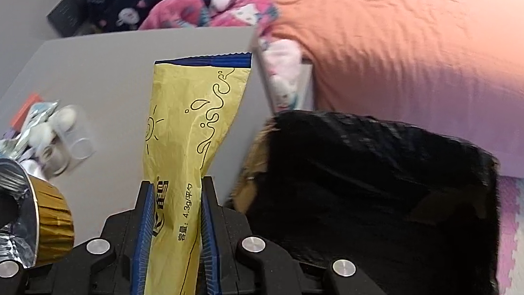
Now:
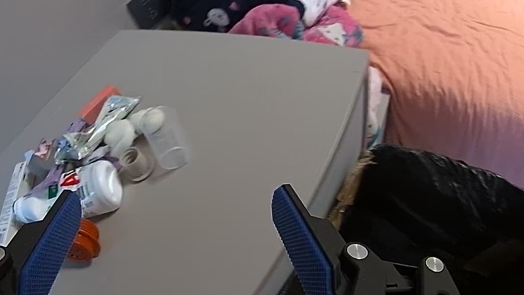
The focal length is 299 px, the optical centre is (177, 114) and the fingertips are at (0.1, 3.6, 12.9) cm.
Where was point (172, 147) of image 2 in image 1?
[79, 139]
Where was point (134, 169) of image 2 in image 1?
[53, 164]
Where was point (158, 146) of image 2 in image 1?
[68, 140]
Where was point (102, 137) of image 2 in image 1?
[27, 141]
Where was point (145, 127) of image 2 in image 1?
[60, 126]
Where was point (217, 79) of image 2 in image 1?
[119, 75]
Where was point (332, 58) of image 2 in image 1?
[224, 40]
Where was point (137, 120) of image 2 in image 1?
[53, 121]
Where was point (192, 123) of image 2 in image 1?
[102, 117]
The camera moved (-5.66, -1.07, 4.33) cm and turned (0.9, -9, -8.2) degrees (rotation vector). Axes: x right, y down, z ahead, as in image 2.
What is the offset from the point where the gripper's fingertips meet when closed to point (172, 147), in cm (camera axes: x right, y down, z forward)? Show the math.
Same point in image 1: (79, 139)
Lens distortion: too large to triangulate
Depth by eye ≈ 31.8 cm
Right of the camera = (x - centre x) × depth / focal length = (172 - 177) × 31.8 / 299 = -0.5 cm
Down from the camera = (y - centre y) × depth / focal length = (147 - 114) × 31.8 / 299 = 3.5 cm
Offset = (right, down, depth) - fingertips = (-0.5, 3.5, 31.8) - (0.1, 3.6, 12.9) = (-0.6, -0.1, 18.9) cm
Between the fingers? no
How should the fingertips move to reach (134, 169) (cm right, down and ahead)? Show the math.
Same point in image 1: (53, 164)
Lens distortion: too large to triangulate
Depth by eye ≈ 30.2 cm
Right of the camera = (x - centre x) × depth / focal length = (134 - 177) × 30.2 / 299 = -4.3 cm
Down from the camera = (y - centre y) × depth / focal length = (169 - 114) × 30.2 / 299 = 5.6 cm
Offset = (right, down, depth) - fingertips = (-4.3, 5.6, 30.2) - (0.1, 3.6, 12.9) = (-4.4, 2.0, 17.3) cm
Between the fingers? no
